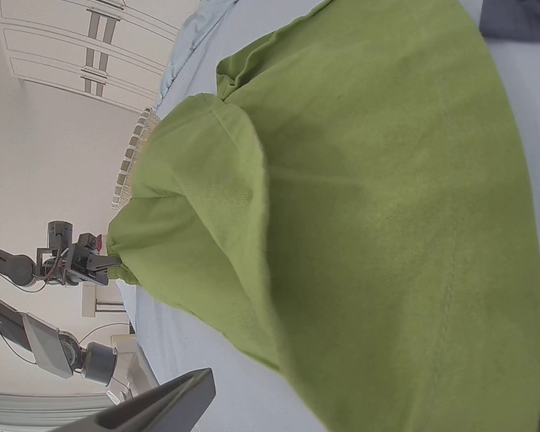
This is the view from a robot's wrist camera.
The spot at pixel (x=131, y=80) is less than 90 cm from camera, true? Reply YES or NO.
NO
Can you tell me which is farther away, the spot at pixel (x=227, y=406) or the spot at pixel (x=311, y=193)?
spot at pixel (x=227, y=406)
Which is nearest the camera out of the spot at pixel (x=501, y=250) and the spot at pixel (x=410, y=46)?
spot at pixel (x=501, y=250)
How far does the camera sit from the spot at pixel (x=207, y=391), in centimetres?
7.9
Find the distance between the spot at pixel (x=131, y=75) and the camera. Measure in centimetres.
169.4
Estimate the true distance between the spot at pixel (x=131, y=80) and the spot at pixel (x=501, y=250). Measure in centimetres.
238.9
